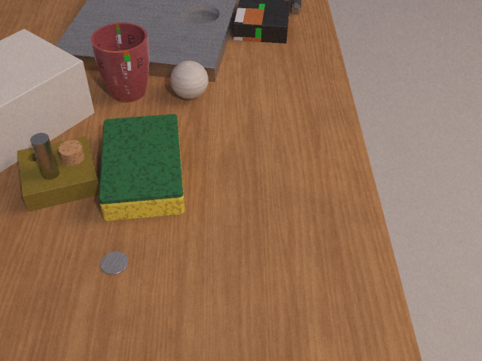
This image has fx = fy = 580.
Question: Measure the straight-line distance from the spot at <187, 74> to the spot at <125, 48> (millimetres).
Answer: approximately 86 millimeters

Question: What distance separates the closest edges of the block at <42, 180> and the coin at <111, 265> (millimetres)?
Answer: approximately 74 millimeters

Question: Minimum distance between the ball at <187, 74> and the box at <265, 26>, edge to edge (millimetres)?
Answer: approximately 105 millimeters

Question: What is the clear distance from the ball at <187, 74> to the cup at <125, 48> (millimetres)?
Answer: approximately 25 millimeters

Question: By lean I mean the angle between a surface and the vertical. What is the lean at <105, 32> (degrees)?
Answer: approximately 1 deg

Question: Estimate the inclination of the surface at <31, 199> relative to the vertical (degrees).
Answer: approximately 0 deg

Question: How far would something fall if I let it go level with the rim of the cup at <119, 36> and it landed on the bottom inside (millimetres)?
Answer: approximately 68 millimeters

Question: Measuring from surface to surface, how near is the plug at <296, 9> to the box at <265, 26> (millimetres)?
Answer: approximately 5 millimeters

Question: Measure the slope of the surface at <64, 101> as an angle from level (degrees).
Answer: approximately 90 deg

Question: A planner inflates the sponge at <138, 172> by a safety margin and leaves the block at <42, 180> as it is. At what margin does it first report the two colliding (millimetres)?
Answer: approximately 4 millimeters

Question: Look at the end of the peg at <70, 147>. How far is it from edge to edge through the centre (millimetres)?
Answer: approximately 22 millimeters

